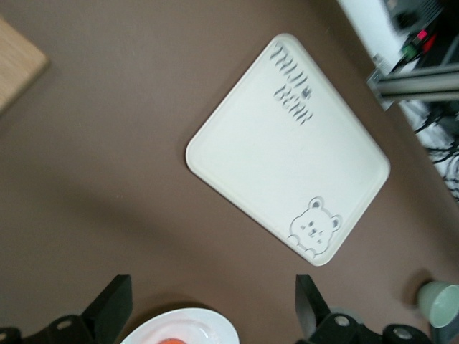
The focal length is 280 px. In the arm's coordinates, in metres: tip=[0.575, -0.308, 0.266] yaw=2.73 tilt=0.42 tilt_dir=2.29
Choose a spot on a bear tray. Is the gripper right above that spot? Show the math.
Bear tray: at (287, 158)
Spot straight below the gripper: (155, 174)
Gap right in the picture ≈ 0.229 m
Gap up in the picture ≈ 0.002 m
Picture right, in the arm's axes = (cos(yaw), sin(yaw)) = (cos(2.73), sin(2.73)) = (-0.916, 0.400)
Picture up, in the arm's axes = (-sin(yaw), cos(yaw)) = (-0.400, -0.916)
Move = gap right × picture right + gap up × picture up = 0.229 × (-0.916, 0.400) + 0.002 × (-0.400, -0.916) = (-0.211, 0.090) m
Target = tip + move = (0.575, -0.308) + (-0.211, 0.090) = (0.364, -0.218) m
Length of the move = √((-0.211)² + 0.090²) = 0.229 m
Lined up (within 0.02 m)? 0.229 ≥ 0.02, so no
